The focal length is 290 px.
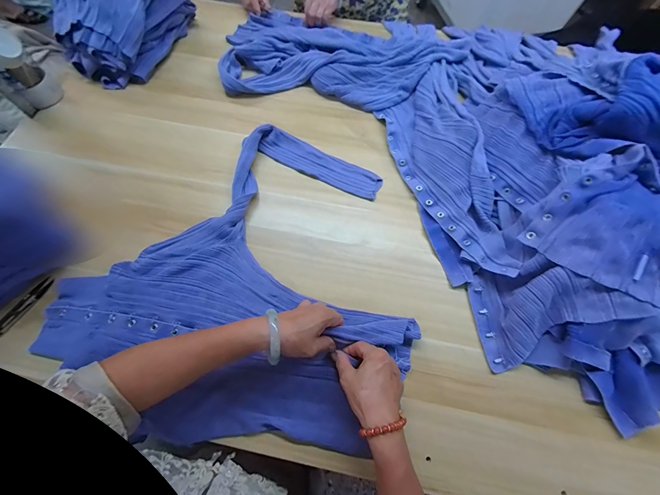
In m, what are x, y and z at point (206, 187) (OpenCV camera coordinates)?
(-0.244, -0.119, 0.574)

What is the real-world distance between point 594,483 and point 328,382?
0.37 metres

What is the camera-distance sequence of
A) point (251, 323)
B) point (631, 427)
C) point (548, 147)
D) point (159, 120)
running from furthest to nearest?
point (159, 120) → point (548, 147) → point (631, 427) → point (251, 323)

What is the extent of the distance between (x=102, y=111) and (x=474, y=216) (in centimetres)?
82.3

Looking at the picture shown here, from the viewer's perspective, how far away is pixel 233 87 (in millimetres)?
663

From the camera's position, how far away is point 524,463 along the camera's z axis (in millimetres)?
392

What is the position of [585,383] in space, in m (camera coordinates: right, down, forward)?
(0.379, 0.202, 0.430)

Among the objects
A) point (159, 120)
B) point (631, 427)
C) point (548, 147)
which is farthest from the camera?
point (159, 120)

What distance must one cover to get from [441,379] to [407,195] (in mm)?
328

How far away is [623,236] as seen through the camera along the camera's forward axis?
0.40 m

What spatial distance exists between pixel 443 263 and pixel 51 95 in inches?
34.57

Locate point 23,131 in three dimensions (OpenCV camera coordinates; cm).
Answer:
(-65.6, -24.9, 62.1)

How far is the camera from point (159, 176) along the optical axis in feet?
1.95

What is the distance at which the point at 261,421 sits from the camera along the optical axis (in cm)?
40.5

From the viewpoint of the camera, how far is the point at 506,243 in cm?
49.7

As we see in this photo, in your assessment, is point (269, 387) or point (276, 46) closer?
point (269, 387)

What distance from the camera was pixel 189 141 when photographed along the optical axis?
2.026ft

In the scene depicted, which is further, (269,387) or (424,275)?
(424,275)

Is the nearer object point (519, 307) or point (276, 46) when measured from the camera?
point (519, 307)

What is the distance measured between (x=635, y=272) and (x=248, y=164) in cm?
63.0

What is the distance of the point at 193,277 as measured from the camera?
49.1 cm

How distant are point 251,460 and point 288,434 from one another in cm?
10.8

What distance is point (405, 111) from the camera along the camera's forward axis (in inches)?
25.23
